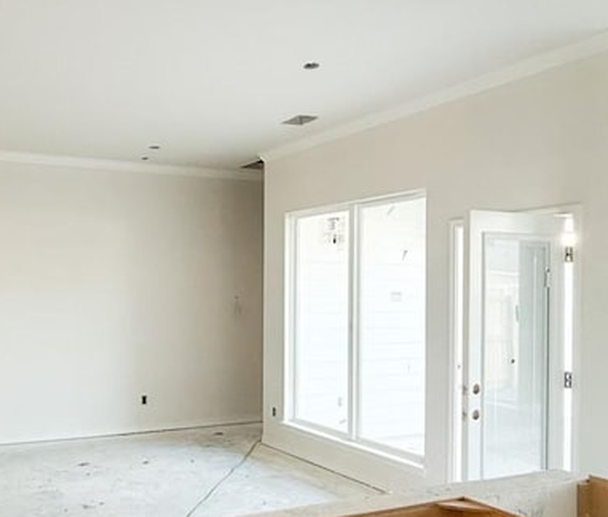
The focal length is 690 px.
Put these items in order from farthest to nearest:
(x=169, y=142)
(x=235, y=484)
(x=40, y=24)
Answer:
(x=169, y=142), (x=235, y=484), (x=40, y=24)

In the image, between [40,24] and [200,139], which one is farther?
[200,139]

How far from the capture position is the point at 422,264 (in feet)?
17.6

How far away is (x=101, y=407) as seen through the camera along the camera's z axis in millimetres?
7049

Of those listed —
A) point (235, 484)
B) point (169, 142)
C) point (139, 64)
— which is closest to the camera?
point (139, 64)

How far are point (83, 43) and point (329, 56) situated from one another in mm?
1408

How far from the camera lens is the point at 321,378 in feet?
21.1

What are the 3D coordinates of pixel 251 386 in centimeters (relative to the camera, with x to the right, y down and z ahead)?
(-63, 152, 807)

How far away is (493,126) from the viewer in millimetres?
4532

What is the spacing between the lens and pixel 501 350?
406cm

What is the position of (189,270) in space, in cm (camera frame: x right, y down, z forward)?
(-130, 14, 767)

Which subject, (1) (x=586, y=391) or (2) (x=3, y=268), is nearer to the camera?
(1) (x=586, y=391)

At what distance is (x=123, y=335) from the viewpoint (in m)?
7.22

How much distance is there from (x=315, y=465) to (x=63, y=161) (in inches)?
154

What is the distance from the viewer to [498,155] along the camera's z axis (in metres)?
4.49

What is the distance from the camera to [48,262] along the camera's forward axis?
684 cm

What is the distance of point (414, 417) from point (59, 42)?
367 cm

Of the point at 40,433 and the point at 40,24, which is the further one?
the point at 40,433

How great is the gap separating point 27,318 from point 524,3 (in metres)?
5.32

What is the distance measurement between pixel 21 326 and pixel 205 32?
13.8 ft

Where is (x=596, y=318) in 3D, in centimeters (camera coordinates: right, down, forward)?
(157, 33, 389)

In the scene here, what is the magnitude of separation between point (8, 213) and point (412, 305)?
13.3 ft

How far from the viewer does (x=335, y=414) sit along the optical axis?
6.18m
